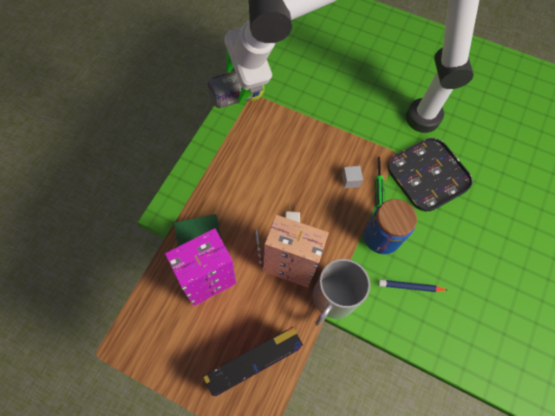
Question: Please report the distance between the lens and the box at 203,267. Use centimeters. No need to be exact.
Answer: 76

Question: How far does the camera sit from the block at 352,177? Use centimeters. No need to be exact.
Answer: 99

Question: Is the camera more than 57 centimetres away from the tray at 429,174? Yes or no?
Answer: Yes.

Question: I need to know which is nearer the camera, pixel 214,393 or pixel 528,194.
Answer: pixel 214,393

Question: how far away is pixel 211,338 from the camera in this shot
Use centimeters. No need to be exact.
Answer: 88

